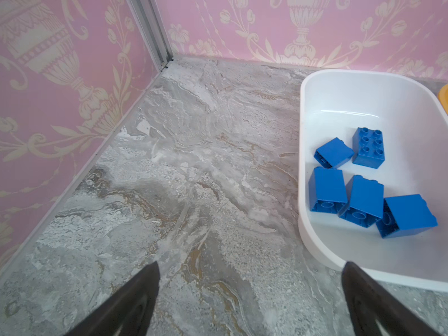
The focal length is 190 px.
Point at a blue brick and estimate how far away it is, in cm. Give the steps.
Position in the image: (367, 140)
Edges: (368, 129), (368, 166)
Size in pixels = 166 - 129 = 37 px
Physical size ~ 5.1 cm
Depth = focal length * physical size / size in pixels = 190 * 5.1 / 37 = 26.2 cm
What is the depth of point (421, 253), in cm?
19.2
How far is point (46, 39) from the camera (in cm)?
25.6
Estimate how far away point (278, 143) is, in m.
0.283
